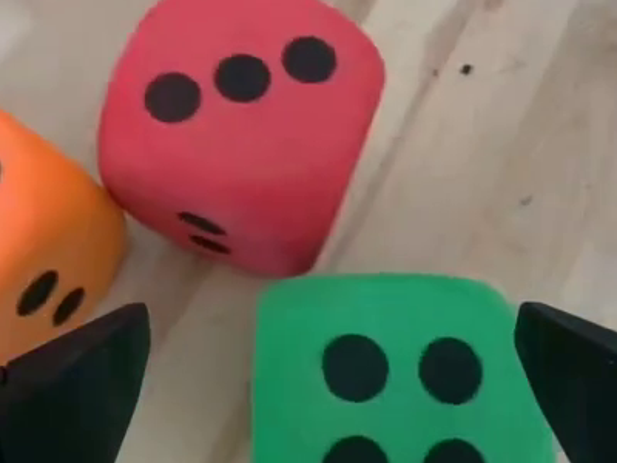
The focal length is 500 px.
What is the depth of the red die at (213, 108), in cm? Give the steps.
True span ~ 7.0 cm
Edge pixels: (115, 70), (355, 163)
Span in the image = sqrt((355 - 115)**2 + (163 - 70)**2) = 257 px
Distance from the camera = focal length * true span / span in the image = 500 * 7.0 / 257 = 13.6 cm
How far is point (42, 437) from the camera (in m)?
0.07
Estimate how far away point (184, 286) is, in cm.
20.0
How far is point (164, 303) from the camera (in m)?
0.20
